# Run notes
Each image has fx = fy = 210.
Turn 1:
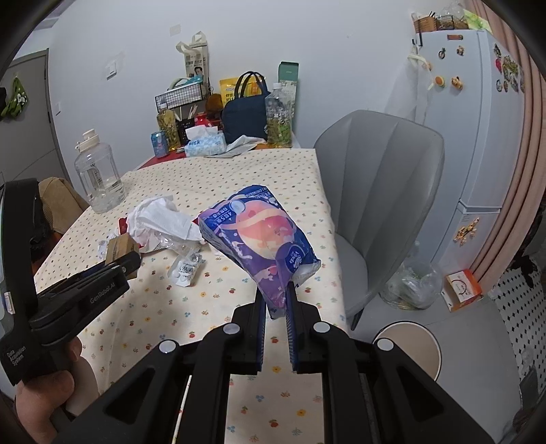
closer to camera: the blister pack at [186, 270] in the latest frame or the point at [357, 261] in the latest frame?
The blister pack at [186, 270] in the latest frame.
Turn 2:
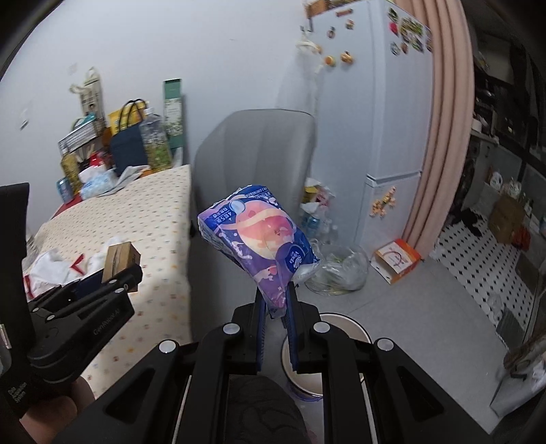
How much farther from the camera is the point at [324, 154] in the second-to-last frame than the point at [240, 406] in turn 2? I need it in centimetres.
42.0 centimeters.
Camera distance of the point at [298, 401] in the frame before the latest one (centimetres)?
14.1 centimeters.
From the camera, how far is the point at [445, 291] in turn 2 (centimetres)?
95.1 centimeters.
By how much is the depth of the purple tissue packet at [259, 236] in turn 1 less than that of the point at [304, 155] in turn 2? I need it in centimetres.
31.5 centimeters.
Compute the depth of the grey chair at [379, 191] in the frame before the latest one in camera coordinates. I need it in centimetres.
57.4 centimeters.
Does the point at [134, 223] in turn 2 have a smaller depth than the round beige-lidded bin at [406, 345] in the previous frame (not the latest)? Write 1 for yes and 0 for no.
1
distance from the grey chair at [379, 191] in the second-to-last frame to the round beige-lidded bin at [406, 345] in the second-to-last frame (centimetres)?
51.1 centimeters.
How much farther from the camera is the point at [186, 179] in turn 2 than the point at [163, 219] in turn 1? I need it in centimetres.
29.3 centimeters.
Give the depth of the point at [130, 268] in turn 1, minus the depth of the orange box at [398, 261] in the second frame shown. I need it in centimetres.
-89.4 centimeters.
